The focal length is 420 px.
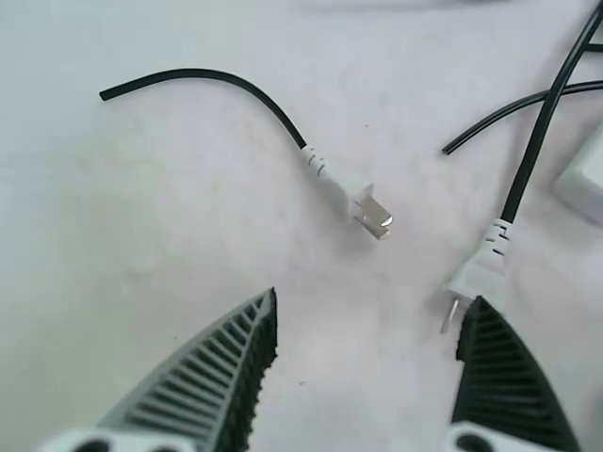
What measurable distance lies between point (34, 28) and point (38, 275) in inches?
5.68

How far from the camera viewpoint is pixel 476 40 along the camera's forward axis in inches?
7.87

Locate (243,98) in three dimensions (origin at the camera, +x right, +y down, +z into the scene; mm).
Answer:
(-29, -64, 210)

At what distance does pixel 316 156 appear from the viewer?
0.610 feet

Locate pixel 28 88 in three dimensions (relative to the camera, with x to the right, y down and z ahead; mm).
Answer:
(-149, -75, 232)

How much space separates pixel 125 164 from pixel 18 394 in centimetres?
11.6

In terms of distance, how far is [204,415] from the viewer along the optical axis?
8.3 centimetres

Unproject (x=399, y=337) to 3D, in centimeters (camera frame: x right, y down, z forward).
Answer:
(4.0, 4.5, 17.3)

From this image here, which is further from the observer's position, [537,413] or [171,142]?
[171,142]

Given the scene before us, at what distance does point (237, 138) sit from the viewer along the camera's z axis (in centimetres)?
20.5

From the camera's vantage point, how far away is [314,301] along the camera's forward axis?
0.18 metres

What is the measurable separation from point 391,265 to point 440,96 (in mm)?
82

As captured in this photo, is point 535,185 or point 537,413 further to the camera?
point 535,185

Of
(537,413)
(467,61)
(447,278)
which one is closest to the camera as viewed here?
(537,413)

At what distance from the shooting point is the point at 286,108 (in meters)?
0.21

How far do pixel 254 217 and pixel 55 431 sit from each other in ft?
0.42

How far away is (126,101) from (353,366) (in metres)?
0.17

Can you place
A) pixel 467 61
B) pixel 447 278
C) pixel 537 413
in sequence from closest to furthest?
pixel 537 413
pixel 447 278
pixel 467 61

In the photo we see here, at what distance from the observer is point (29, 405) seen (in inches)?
7.45

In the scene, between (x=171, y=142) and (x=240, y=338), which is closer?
(x=240, y=338)

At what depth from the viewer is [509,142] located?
0.610 feet

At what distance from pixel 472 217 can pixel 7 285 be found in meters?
0.22

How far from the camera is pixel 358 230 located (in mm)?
186
